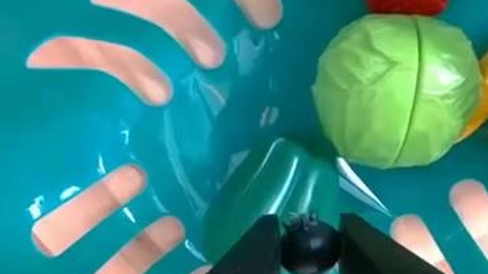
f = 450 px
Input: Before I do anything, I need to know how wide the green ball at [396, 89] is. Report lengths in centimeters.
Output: 5.0
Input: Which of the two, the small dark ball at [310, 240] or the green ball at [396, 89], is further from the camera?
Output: green ball
